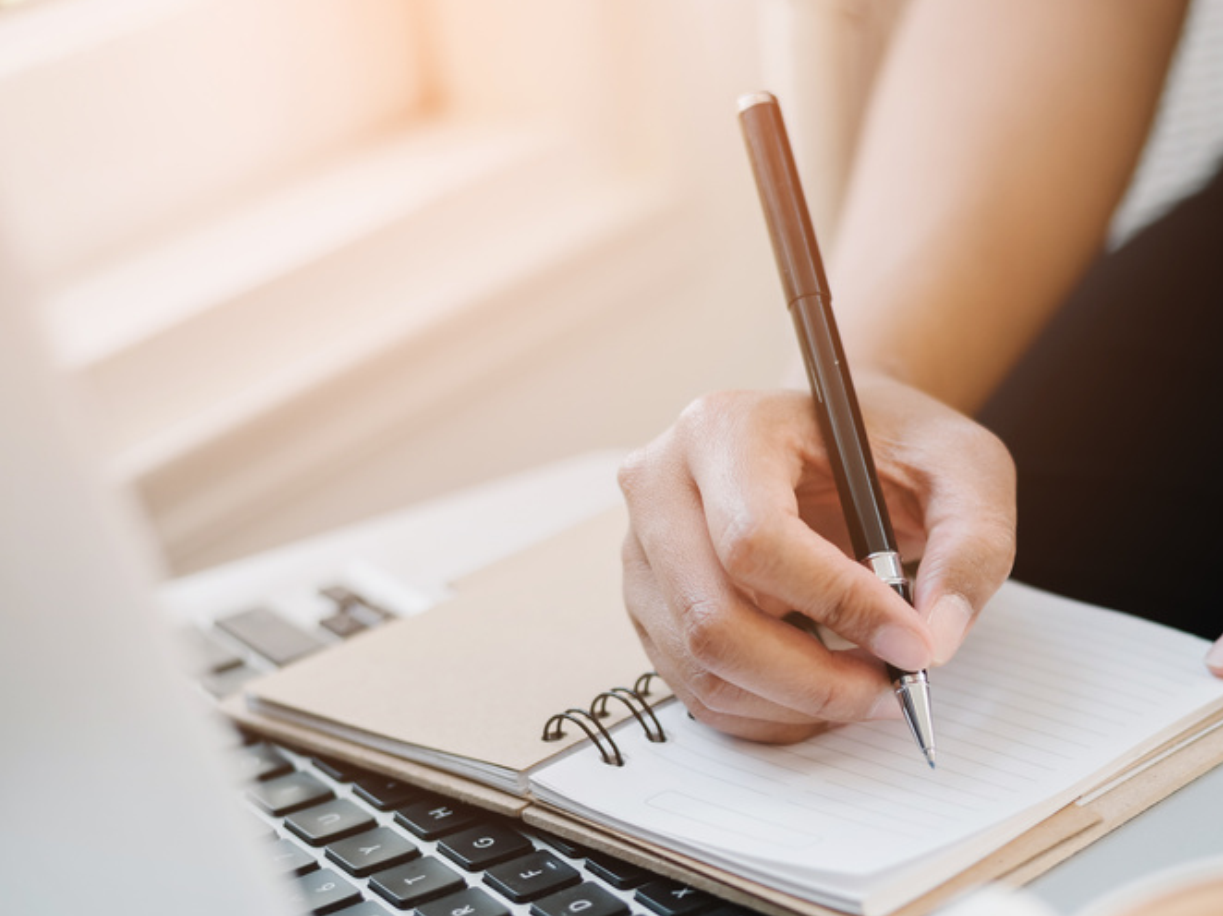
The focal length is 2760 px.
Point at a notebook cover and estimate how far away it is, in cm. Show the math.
Location: (479, 660)
Opposite edges: (255, 717), (621, 606)
Apparent size = √((621 − 255)² + (717 − 606)²) = 382 px
Real size ≈ 9.1 cm
Distance = focal length × real size / apparent size = 2760 × 9.1 / 382 = 65.7 cm
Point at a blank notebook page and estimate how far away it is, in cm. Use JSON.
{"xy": [874, 778], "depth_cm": 59.0}
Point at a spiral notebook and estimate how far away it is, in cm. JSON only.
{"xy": [773, 813], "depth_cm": 57.3}
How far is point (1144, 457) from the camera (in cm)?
80.2
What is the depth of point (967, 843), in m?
0.554
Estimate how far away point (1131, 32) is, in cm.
87.3
